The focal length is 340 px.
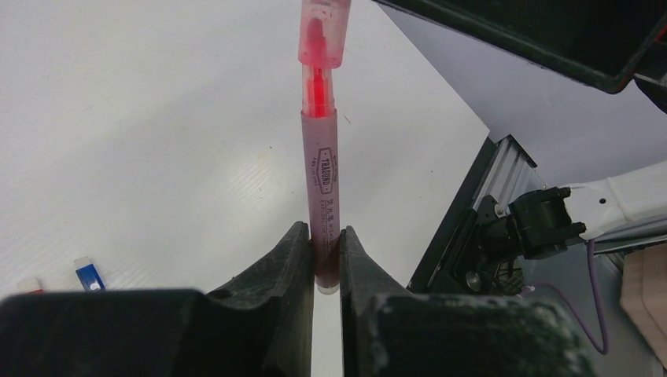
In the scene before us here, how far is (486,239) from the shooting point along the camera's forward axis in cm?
51.4

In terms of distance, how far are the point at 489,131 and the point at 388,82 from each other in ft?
0.86

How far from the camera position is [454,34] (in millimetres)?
672

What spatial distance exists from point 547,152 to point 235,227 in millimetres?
657

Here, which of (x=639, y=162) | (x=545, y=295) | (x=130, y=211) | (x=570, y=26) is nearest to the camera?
(x=570, y=26)

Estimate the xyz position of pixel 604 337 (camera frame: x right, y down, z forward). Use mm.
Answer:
(477, 260, 604)

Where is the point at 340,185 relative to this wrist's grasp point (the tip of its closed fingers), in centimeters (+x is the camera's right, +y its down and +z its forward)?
(0.8, -2.5, 29.7)

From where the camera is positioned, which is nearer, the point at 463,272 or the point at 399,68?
the point at 463,272

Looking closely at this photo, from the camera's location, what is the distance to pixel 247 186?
1.240ft

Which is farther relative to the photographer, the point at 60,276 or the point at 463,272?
the point at 463,272

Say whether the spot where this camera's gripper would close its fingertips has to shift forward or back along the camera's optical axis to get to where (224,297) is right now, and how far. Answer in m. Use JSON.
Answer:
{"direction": "back", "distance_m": 0.079}

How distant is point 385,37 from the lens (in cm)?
64.5

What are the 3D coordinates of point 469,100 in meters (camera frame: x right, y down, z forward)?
(0.282, -0.197, 0.732)

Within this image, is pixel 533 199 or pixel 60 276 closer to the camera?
pixel 60 276

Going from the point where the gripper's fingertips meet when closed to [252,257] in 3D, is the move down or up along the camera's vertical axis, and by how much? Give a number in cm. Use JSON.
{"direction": "down", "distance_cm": 5.0}

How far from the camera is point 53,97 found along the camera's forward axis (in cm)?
31.3

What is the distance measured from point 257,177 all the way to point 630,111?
0.64 meters

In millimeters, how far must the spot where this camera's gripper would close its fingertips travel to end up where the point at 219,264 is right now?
219

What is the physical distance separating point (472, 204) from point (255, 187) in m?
0.38

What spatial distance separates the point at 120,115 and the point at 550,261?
0.71 meters

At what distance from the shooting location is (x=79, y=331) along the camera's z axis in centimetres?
3.2

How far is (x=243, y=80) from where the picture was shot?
1.418ft

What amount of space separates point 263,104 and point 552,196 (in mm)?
386

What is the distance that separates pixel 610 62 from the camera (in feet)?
0.28

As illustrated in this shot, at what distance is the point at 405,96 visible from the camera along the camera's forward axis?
601 millimetres

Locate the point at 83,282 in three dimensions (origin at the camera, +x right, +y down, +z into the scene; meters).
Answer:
(-0.200, 0.071, 0.265)

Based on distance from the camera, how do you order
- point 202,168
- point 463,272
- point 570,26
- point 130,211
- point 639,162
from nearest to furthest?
point 570,26
point 130,211
point 202,168
point 463,272
point 639,162
